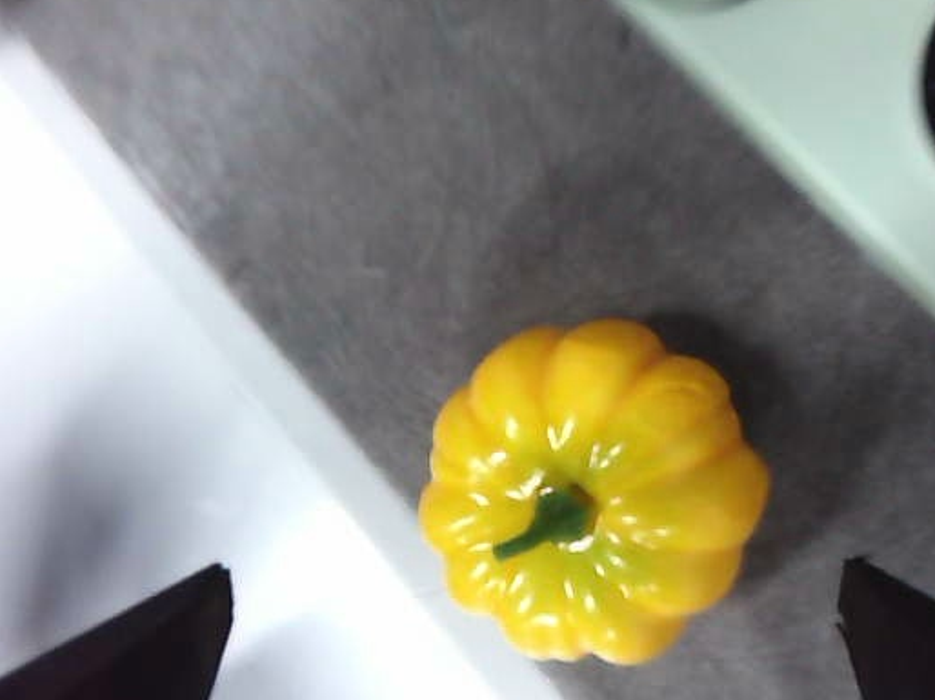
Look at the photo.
In this image, is the pumpkin at pixel (592,484) narrower than 0.2 m? (yes/no)
Answer: yes
